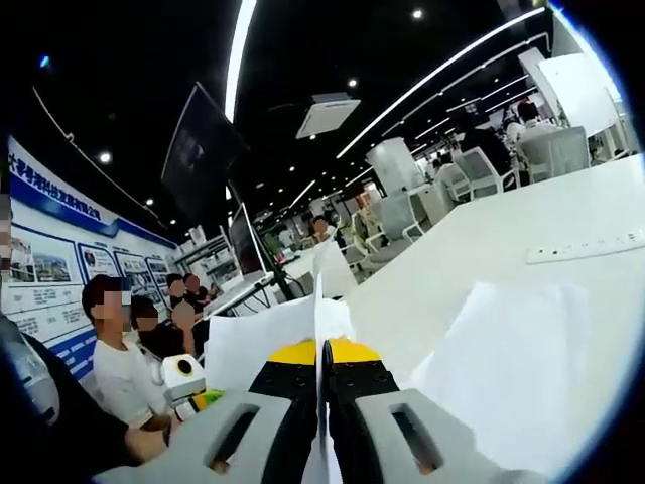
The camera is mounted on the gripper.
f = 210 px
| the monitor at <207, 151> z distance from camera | 0.61 metres |
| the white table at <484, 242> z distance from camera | 0.41 metres |
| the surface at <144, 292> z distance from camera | 2.07 metres |
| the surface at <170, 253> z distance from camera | 4.10 metres |
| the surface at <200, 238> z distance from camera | 4.16 metres |
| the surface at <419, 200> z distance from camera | 3.43 metres |
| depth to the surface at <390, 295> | 0.46 metres |
